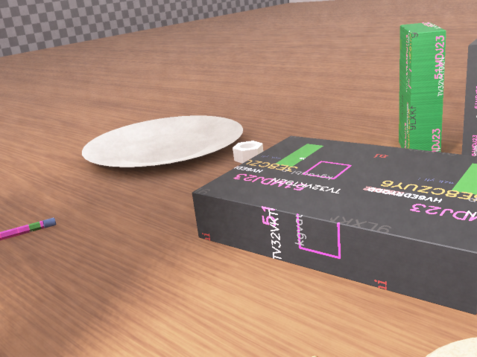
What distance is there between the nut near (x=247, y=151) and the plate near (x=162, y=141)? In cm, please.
20.0 cm
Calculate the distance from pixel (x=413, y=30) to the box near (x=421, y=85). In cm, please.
7.0 cm
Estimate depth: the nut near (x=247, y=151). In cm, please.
72.9 cm
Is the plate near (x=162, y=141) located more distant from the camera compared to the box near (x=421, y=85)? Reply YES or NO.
YES
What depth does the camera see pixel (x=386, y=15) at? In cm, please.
240.8 cm
